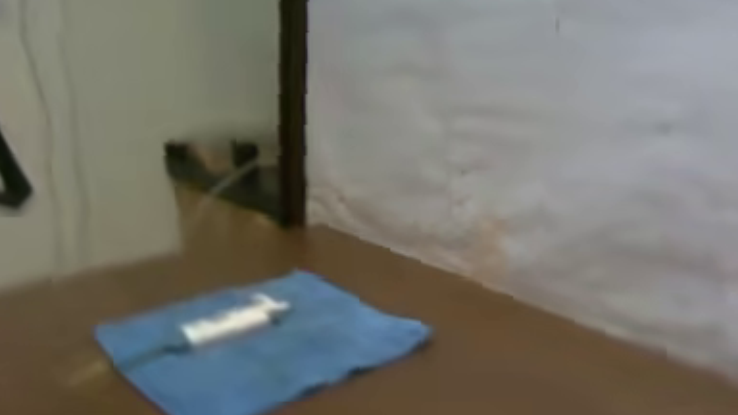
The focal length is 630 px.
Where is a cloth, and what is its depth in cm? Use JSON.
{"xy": [218, 383], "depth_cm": 65.9}
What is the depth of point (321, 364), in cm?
69.9
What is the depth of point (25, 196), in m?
0.33
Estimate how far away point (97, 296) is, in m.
0.88
